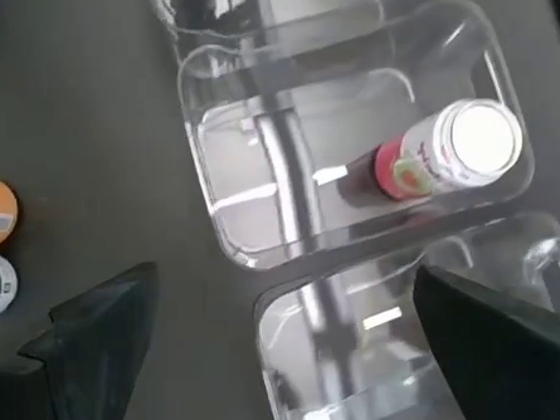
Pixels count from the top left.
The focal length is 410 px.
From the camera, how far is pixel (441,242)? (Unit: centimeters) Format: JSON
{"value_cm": 42.8}
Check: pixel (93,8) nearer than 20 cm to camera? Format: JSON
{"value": false}
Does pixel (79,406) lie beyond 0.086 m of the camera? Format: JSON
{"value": false}
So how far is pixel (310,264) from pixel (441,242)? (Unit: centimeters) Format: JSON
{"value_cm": 13.8}
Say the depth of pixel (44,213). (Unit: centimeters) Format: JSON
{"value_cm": 36.2}
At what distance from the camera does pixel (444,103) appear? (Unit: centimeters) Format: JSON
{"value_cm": 44.8}
